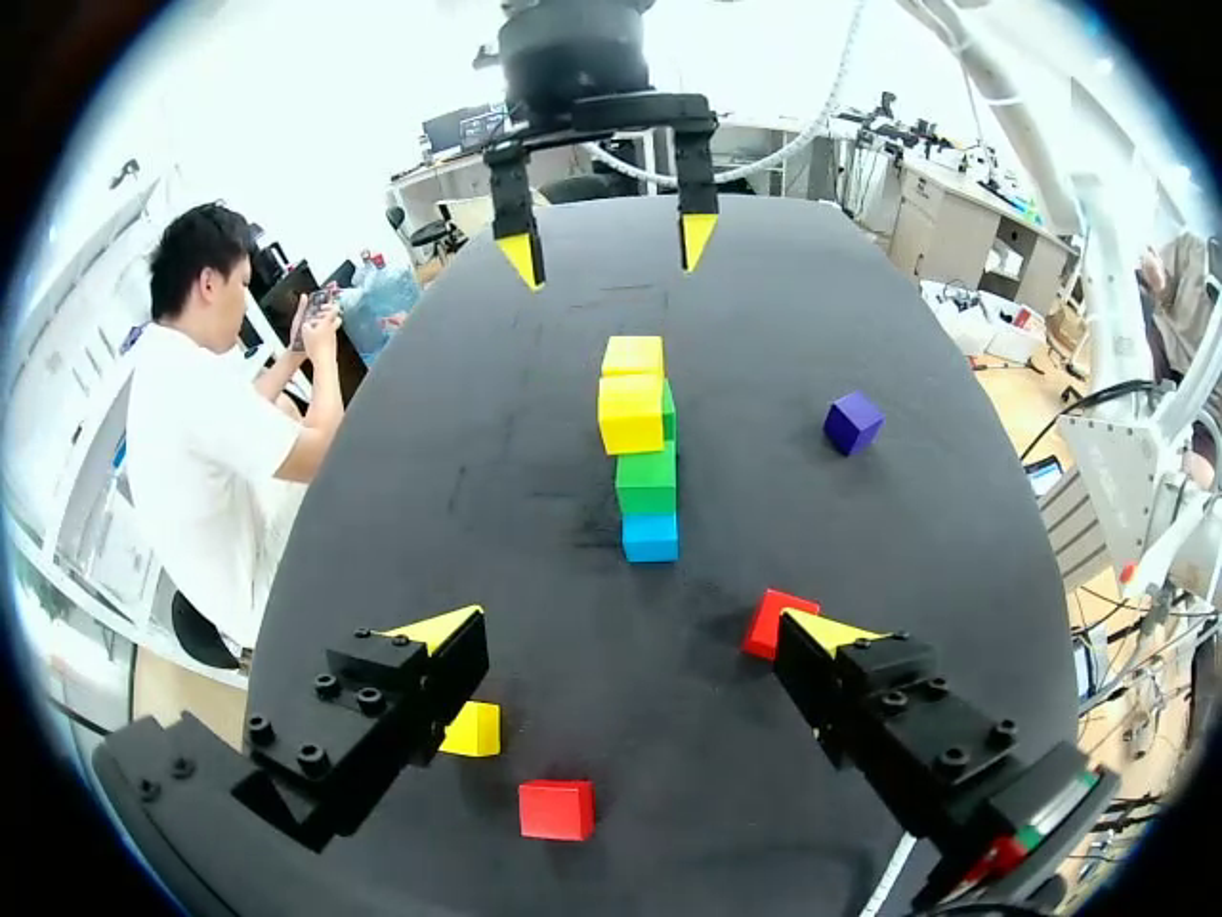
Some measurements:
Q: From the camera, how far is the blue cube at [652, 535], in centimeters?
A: 22 centimeters.
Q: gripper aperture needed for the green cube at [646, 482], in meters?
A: 0.03 meters.
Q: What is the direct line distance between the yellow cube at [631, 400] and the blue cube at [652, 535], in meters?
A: 0.07 meters.
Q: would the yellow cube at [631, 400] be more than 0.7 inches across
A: Yes.
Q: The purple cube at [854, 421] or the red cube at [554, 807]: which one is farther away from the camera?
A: The purple cube.
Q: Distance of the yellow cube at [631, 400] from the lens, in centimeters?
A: 20 centimeters.
